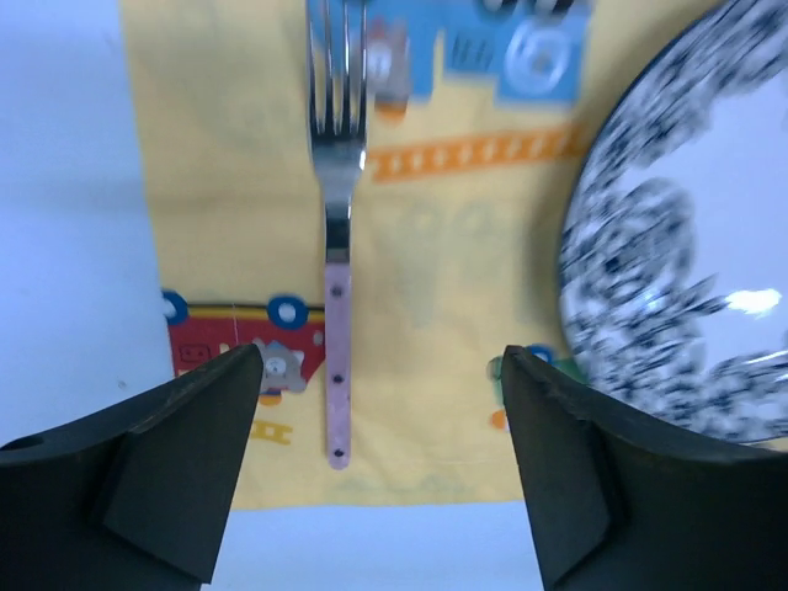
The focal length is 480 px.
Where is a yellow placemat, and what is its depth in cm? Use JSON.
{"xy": [456, 243], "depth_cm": 21.9}
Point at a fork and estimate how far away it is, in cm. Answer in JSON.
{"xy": [337, 129], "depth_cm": 19.7}
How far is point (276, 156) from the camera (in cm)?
20.0
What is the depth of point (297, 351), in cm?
23.4
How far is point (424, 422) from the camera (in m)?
0.255
